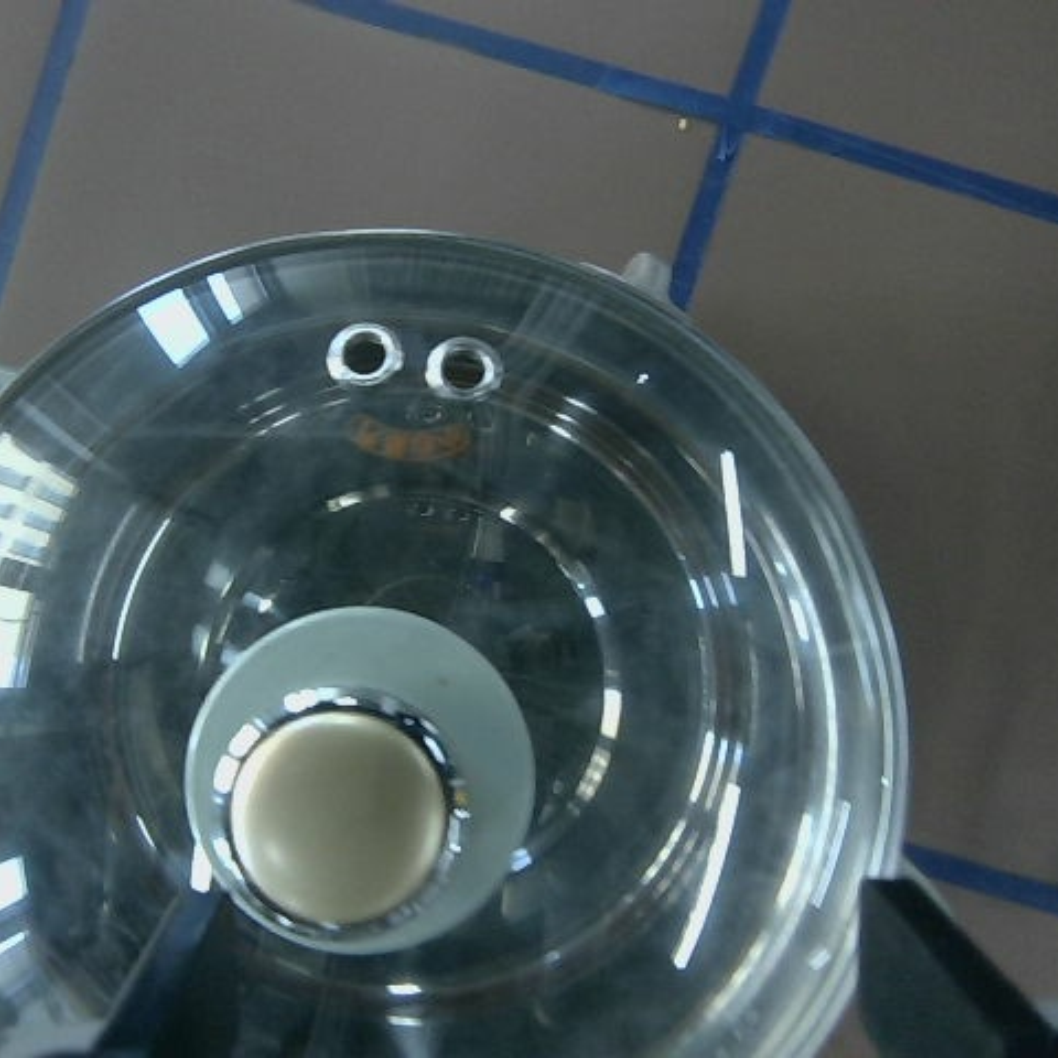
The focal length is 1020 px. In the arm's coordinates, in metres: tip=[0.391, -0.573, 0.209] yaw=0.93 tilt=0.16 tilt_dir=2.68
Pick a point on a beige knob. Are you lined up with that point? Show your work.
Beige knob: at (336, 799)
Going straight down, the gripper lands at: (515, 730)
Offset right in the image ≈ -0.033 m
Offset up in the image ≈ 0.017 m (measured in the arm's xy plane; from this camera angle, the point appears below the landing spot)
Image right, in the arm's axes = (cos(yaw), sin(yaw)) = (cos(0.93), sin(0.93)) = (0.598, 0.802)
Image up, in the arm's axes = (-sin(yaw), cos(yaw)) = (-0.802, 0.598)
Move = offset right * image right + offset up * image up = -0.033 * (0.598, 0.802) + 0.017 * (-0.802, 0.598) = (-0.033, -0.016) m
New position = tip + move = (0.391, -0.573) + (-0.033, -0.016) = (0.358, -0.589) m
Length of the move = sqrt((-0.033)^2 + (-0.016)^2) = 0.037 m
Lined up (within 0.02 m)? 0.037 >= 0.02, so no
